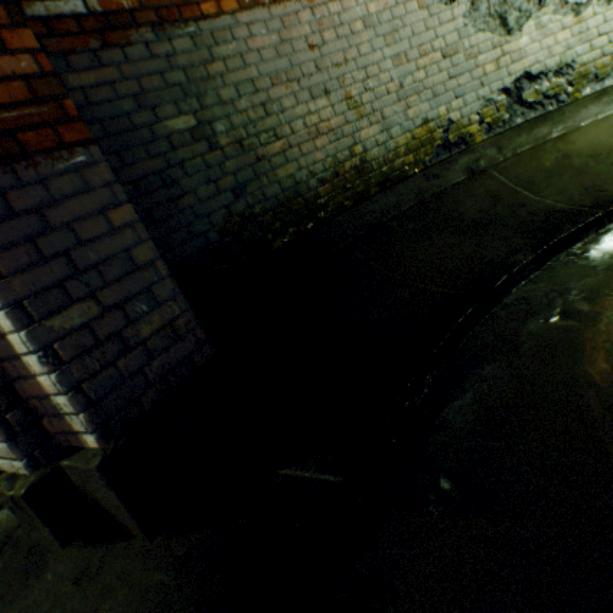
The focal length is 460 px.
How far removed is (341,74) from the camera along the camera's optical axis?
12.5 feet

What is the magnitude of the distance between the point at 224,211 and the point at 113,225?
1288 millimetres

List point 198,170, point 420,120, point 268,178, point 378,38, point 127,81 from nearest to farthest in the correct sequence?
point 127,81, point 198,170, point 268,178, point 378,38, point 420,120

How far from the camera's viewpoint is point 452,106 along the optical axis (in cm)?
416

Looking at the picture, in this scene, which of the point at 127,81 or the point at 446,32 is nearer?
the point at 127,81

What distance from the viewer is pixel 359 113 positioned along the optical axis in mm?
3912

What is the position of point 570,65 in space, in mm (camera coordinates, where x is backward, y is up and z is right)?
(-4021, 2313, 2530)

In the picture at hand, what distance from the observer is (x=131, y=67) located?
9.61ft

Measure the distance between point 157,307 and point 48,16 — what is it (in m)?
1.80

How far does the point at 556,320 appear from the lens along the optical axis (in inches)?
91.0

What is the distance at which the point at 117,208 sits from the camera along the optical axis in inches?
83.4

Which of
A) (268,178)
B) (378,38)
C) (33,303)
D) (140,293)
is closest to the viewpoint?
(33,303)

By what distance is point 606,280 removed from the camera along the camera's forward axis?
2425 mm

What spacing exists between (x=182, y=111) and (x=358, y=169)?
153 centimetres

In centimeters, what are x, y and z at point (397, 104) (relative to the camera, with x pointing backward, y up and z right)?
(-403, 184, 84)

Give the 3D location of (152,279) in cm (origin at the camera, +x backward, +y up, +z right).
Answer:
(-220, 13, -68)

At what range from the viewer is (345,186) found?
3.95 meters

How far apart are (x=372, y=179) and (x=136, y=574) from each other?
3.30m

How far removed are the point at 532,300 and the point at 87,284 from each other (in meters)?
2.31

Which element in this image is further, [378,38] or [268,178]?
[378,38]

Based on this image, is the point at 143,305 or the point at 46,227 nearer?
the point at 46,227

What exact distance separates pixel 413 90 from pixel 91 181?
3.09 metres

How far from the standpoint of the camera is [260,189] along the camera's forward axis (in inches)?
138
